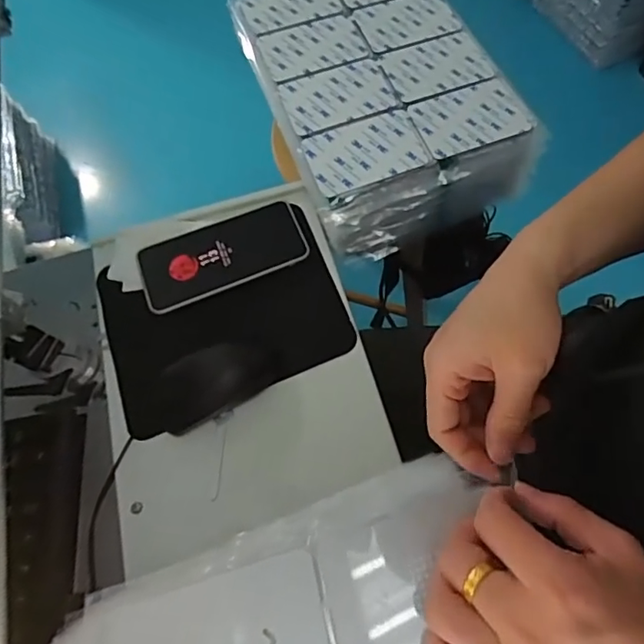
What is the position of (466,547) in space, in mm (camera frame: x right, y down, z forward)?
(81, 118, 310)

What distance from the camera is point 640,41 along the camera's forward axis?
1295mm

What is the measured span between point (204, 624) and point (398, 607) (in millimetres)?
110

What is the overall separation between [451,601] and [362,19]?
58.4 cm

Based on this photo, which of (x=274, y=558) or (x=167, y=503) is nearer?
(x=274, y=558)

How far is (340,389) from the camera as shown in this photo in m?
0.519

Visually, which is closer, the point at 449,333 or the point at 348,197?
the point at 449,333

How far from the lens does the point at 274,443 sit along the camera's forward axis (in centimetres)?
51.2

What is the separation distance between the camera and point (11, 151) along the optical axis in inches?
50.75

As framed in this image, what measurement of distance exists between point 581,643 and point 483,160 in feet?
1.353

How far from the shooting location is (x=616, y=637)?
264 millimetres

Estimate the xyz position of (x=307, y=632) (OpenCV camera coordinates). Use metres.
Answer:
(-0.004, 0.169, 0.342)

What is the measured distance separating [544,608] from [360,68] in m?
0.518

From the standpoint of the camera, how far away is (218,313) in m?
0.525

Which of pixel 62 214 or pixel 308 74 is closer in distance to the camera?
pixel 308 74

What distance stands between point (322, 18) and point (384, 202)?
0.268m

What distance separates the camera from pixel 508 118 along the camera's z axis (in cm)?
52.2

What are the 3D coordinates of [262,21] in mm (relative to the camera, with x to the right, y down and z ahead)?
(-72, -371, 607)

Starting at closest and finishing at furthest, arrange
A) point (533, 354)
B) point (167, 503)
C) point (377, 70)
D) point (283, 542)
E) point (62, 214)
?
1. point (533, 354)
2. point (283, 542)
3. point (167, 503)
4. point (377, 70)
5. point (62, 214)

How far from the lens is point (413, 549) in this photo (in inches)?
13.81

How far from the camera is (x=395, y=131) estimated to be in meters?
0.531

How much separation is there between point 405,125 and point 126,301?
33.4 centimetres

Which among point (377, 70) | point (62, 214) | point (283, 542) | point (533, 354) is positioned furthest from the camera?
point (62, 214)
